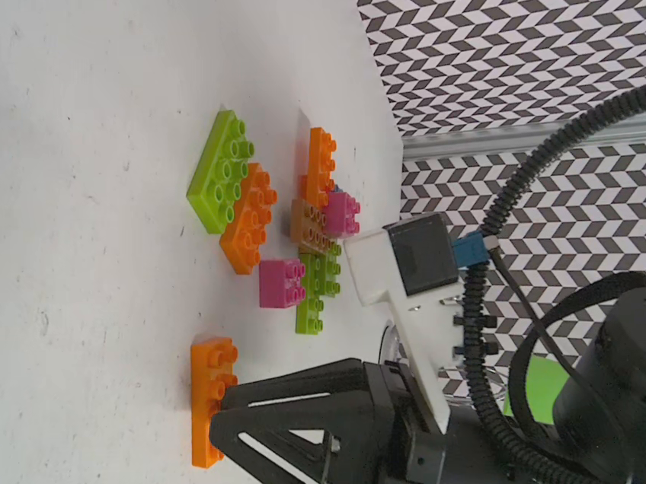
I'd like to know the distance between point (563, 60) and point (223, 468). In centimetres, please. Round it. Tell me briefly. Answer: approx 71 centimeters
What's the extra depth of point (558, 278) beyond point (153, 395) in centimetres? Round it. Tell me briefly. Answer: by 68 centimeters
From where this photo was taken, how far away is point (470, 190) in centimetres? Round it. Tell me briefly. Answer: 98 centimeters or so.
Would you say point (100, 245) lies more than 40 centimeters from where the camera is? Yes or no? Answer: No.
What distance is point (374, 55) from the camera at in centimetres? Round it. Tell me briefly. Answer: Roughly 77 centimeters from the viewpoint.
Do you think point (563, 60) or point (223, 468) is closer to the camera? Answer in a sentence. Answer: The closer one is point (223, 468).
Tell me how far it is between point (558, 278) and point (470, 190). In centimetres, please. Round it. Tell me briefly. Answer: Approximately 19 centimeters.
